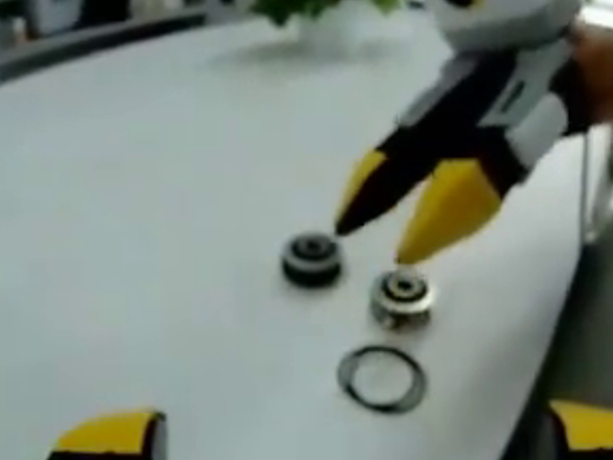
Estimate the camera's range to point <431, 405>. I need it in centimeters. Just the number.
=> 22.3
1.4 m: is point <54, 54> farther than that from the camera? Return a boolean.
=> True
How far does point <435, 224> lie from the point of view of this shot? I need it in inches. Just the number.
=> 7.0
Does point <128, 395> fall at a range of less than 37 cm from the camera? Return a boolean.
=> True
